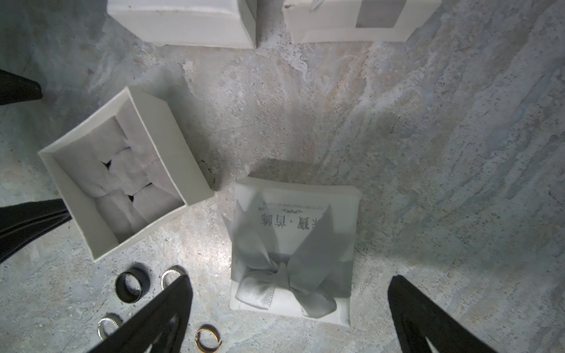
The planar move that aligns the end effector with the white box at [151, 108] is 9 centimetres left and 7 centimetres up.
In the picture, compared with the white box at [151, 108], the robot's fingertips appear lower.
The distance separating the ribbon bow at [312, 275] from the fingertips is 2 centimetres.
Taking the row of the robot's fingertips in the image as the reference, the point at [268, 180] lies above it.
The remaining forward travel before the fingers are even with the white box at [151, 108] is 7 centimetres.
